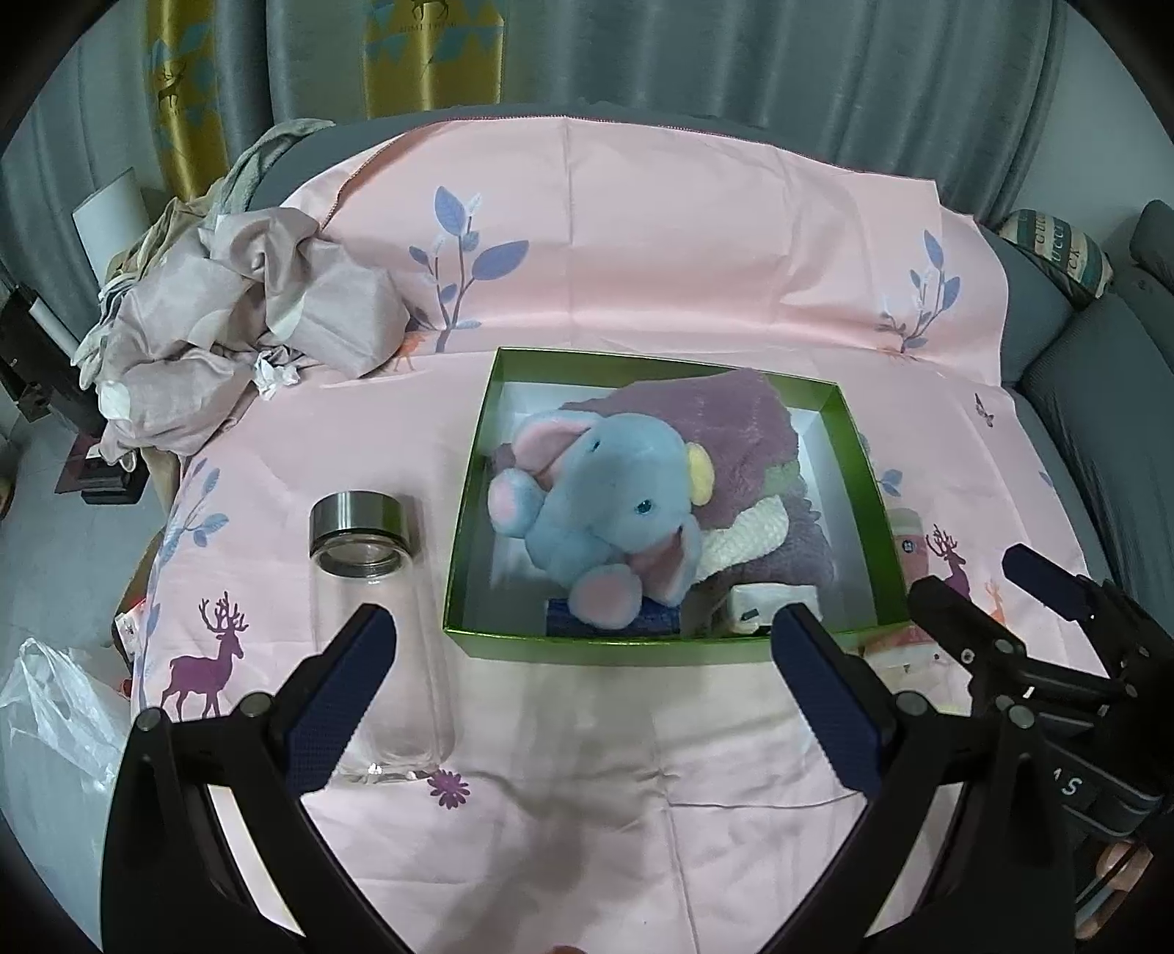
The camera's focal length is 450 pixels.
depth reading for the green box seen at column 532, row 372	12.9 inches
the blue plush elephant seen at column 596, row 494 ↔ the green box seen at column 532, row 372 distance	6.5 inches
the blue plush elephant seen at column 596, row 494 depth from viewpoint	7.7 inches
